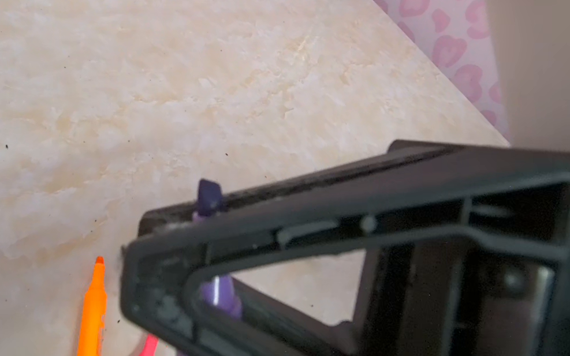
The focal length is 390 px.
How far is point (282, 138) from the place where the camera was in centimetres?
44.3

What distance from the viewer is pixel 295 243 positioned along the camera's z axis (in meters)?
0.076

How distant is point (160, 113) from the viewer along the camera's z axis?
0.376 meters

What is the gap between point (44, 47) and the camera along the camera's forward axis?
0.349 m

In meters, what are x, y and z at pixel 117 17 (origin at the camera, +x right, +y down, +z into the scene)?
(-0.199, -0.178, 0.424)

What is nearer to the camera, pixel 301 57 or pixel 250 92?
pixel 250 92

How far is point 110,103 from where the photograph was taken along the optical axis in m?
0.352

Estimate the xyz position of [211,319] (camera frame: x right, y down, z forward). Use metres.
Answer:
(-0.015, 0.026, 0.077)

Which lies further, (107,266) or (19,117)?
(19,117)

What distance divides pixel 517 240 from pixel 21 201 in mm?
305

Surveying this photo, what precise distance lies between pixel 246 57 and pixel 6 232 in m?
0.344

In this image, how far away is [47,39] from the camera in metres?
0.356

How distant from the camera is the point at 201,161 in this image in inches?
14.54

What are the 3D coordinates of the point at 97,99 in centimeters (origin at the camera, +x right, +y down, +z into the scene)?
(-18.3, -7.2, 34.8)

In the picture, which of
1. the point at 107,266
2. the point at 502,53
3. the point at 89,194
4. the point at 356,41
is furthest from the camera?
the point at 356,41

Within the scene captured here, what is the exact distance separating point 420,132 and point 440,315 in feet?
1.744

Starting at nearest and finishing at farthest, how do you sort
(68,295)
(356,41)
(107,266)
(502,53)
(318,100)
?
(502,53) → (68,295) → (107,266) → (318,100) → (356,41)

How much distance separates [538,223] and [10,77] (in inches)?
15.33

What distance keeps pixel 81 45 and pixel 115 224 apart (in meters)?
0.203

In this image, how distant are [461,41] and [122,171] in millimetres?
658

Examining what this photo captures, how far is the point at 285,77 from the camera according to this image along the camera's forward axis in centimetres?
51.1

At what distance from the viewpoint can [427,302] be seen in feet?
0.273

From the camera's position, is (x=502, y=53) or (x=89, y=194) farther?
(x=89, y=194)
